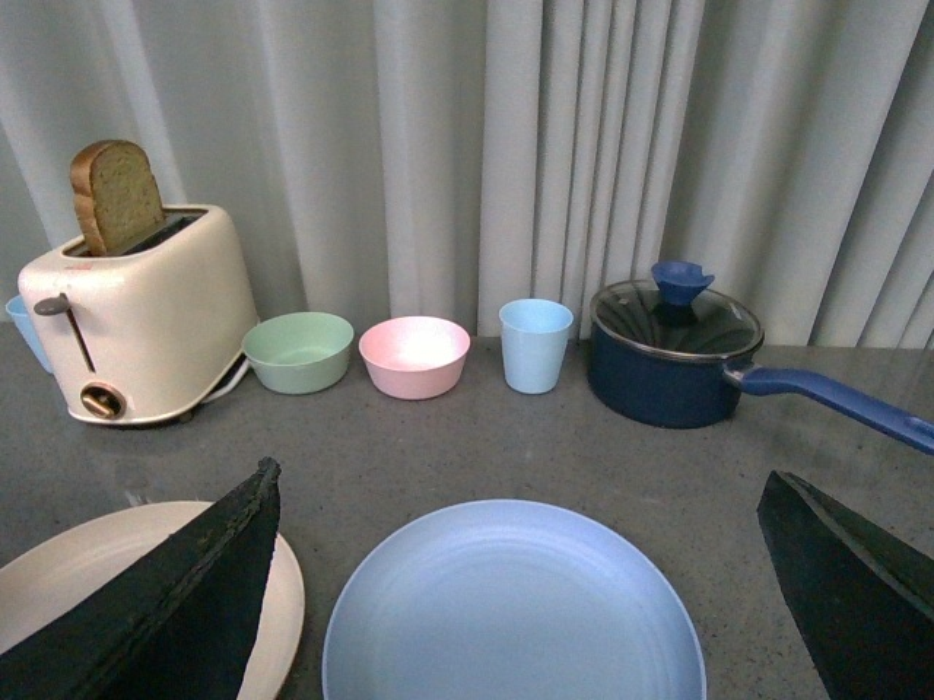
Looking at the image, does the cream plate @ (x=56, y=575) sit to the right of the end effector? (Y/N)
N
Ignoring left-right and up-down, how far ahead of the fingers along the gripper's pointing direction is the cream plate @ (x=56, y=575)? Use a full sentence.
The remaining forward travel before the fingers are even with the cream plate @ (x=56, y=575) is 19 cm.
